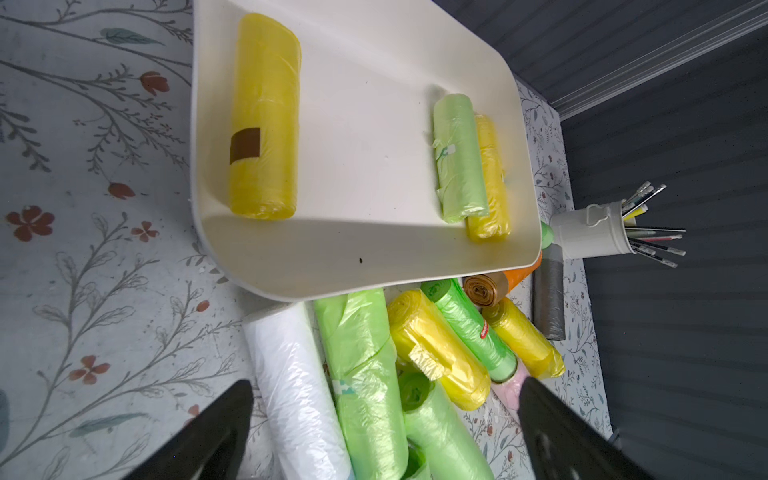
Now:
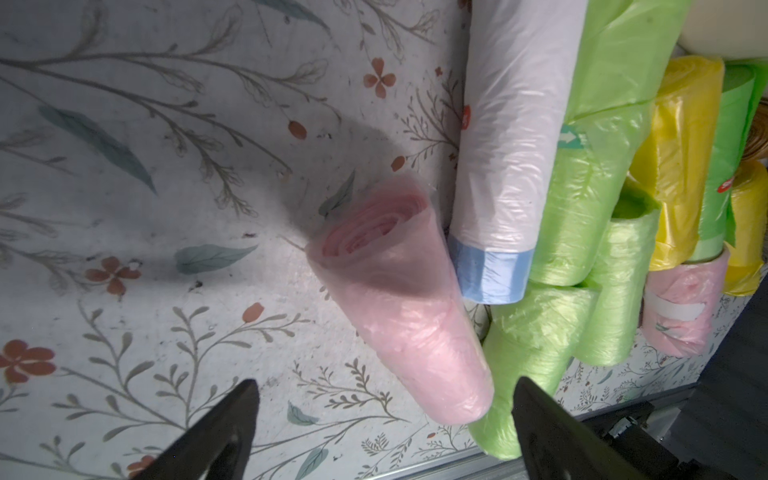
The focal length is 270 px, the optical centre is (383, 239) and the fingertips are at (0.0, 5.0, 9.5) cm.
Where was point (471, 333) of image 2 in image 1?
out of view
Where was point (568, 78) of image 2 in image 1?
[315, 366]
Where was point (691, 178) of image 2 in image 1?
[447, 355]
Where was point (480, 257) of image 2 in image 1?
out of view
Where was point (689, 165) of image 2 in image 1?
[439, 351]
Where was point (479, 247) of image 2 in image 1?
out of view
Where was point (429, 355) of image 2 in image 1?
out of view
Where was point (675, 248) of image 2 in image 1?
[475, 389]
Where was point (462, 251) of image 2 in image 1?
out of view
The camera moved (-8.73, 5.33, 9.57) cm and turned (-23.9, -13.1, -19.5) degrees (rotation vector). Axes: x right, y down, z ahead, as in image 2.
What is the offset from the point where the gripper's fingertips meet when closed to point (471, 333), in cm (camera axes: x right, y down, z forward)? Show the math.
Same point in image 1: out of view, so can't triangulate
Depth by eye ≈ 14.0 cm
Right of the camera ≈ 4.6 cm
Down from the camera ≈ 4.5 cm
Offset = (right, down, depth) − fingertips = (4.6, 4.5, 14.0) − (0.0, 5.0, 9.5) = (4.6, -0.5, 4.5) cm
Would closing now pinch that exact spot? no
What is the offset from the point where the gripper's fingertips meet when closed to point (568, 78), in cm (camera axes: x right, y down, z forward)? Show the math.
Same point in image 1: (315, 366)
Lens distortion: small
With the camera's turn undone = (315, 366) rotated by (23.9, 13.1, 19.5) degrees = (365, 228)
Parallax in x = 365 − 568 = -203 px
Pixels from centre = 365 − 383 = -18 px
Depth = (focal length × move right − pixels from centre × move ahead) ÷ parallax = (270 × (-8.73) − (-18) × 9.57) ÷ (-203) = (-2357.1 − (-172.26)) ÷ (-203) = -2184.84 ÷ (-203) = 10.8 cm
Right of the camera ≈ 7.4 cm
Down from the camera ≈ -6.1 cm
Offset = (right, down, depth) − fingertips = (7.4, -6.1, 10.8) − (0.0, 5.0, 9.5) = (7.4, -11.1, 1.3) cm
Would closing now pinch that exact spot? no
